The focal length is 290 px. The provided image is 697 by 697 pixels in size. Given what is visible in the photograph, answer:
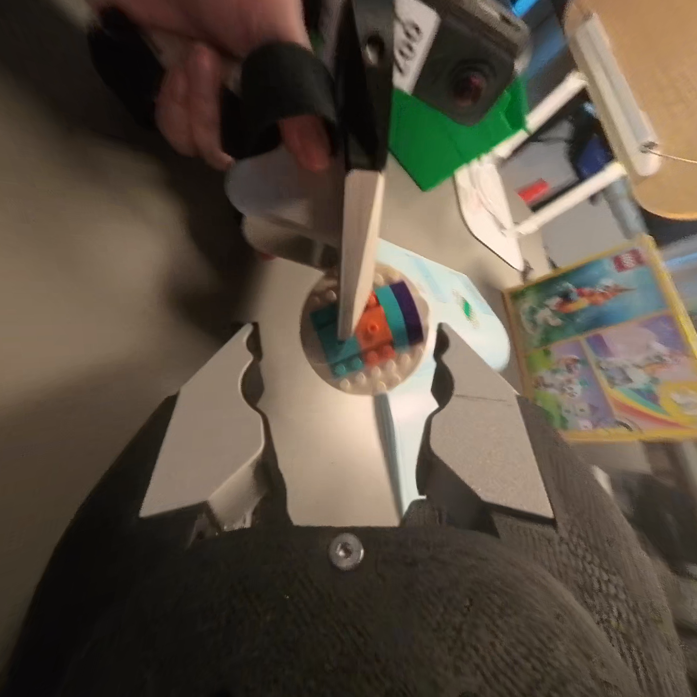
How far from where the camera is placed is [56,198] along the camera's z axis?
0.376 ft

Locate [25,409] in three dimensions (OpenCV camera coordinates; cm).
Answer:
(-10.5, 2.0, 9.5)

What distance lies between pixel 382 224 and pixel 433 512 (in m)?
0.243

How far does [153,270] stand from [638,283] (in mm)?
404

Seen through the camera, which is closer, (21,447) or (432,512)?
(432,512)

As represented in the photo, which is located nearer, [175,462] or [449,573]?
[449,573]

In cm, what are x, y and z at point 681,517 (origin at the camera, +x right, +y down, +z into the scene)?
(216.2, 109.8, 189.6)

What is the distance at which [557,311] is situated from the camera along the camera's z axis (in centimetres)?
33.5

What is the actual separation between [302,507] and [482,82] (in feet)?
0.780

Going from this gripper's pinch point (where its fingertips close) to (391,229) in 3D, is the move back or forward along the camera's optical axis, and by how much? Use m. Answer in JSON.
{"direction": "forward", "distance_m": 0.110}

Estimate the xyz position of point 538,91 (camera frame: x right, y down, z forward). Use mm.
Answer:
(1261, -1707, 1941)

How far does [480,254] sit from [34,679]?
1.442 feet

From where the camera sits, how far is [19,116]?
114mm

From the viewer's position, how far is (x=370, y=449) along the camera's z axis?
0.179m

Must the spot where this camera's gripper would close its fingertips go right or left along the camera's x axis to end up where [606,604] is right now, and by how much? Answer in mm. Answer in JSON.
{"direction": "right", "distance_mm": 42}

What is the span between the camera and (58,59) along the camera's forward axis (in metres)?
0.128

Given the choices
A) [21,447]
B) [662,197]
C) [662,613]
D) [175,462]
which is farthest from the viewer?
[662,197]

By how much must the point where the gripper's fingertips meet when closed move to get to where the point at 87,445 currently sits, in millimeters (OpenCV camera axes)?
(-91, 47, -51)

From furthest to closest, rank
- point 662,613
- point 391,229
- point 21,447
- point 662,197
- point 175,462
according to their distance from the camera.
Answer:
1. point 662,197
2. point 391,229
3. point 21,447
4. point 175,462
5. point 662,613

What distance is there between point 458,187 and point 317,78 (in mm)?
344

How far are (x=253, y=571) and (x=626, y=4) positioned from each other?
0.609 metres

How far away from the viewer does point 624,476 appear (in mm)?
2374

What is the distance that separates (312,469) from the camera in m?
0.152

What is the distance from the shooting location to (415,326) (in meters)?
0.135

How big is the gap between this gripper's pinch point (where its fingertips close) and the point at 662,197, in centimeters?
36.7

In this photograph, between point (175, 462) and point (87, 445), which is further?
point (87, 445)

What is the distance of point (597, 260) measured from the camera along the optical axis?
0.317 meters
